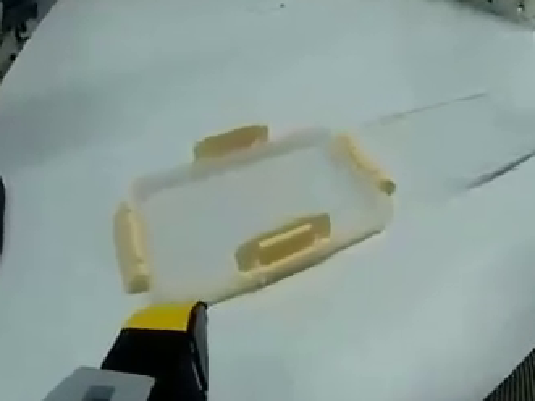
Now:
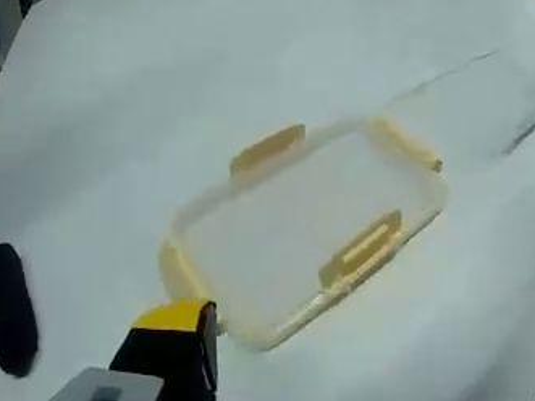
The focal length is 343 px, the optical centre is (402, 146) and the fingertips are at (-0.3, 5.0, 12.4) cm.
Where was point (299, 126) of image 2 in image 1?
[263, 127]
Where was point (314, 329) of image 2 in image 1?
[228, 307]
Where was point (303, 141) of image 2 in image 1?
[265, 142]
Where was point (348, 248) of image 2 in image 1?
[266, 236]
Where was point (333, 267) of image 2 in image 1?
[250, 251]
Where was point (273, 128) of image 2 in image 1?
[239, 124]
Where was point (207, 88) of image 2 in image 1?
[203, 84]
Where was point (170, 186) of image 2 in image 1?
[144, 160]
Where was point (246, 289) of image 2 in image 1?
[178, 256]
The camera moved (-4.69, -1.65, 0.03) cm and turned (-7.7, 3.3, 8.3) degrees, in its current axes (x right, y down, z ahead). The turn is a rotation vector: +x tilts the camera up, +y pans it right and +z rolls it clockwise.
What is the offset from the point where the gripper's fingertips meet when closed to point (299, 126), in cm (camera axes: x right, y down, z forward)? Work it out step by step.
Match in image 1: (263, 127)
Lens distortion: too large to triangulate
Depth: about 22.4 cm
Right of the camera: about -6.9 cm
Down from the camera: about -1.3 cm
From the fingertips = (right, down, depth) - fingertips = (-6.9, -1.3, 22.4) - (-0.3, 5.0, 12.4) = (-6.6, -6.3, 10.0) cm
Between the fingers? no
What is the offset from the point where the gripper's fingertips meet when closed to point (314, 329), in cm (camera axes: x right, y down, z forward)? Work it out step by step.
Match in image 1: (228, 307)
Lens distortion: too large to triangulate
Depth: about 16.0 cm
Right of the camera: about -4.7 cm
Down from the camera: about 9.7 cm
From the fingertips = (right, down, depth) - fingertips = (-4.7, 9.7, 16.0) - (-0.3, 5.0, 12.4) = (-4.4, 4.7, 3.6) cm
Between the fingers? no
